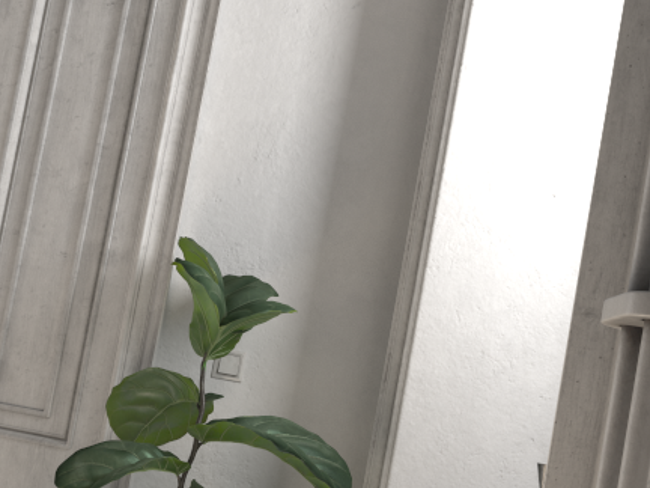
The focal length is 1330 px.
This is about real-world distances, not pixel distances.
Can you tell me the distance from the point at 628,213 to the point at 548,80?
6.63 ft

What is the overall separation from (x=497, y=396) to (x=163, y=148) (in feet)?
3.64

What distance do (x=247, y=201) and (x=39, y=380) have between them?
0.73 metres

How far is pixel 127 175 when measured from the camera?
358cm

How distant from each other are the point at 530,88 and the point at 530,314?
0.55 m

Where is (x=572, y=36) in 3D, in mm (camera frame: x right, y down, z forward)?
(604, -502, 3272)

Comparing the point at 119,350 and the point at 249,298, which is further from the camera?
the point at 119,350

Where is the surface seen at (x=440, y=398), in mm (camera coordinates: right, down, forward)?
(273, 366, 3141)

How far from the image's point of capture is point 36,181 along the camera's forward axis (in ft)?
12.1

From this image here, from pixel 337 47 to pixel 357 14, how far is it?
0.35 feet

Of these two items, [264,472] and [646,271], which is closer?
[646,271]

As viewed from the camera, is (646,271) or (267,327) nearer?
(646,271)

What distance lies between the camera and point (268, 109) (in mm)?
3584

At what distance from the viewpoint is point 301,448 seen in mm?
3062

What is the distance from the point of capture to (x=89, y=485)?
2922 mm

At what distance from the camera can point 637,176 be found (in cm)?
129

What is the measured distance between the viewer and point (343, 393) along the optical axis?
350 cm

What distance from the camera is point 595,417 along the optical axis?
1.26m

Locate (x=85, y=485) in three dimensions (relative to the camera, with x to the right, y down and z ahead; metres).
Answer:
(-0.53, 0.53, 2.92)

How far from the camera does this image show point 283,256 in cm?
354

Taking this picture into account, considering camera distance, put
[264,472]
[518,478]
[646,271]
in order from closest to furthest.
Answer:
[646,271] < [518,478] < [264,472]

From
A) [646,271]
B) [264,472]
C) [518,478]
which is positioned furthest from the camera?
[264,472]

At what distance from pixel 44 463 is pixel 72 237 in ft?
1.99
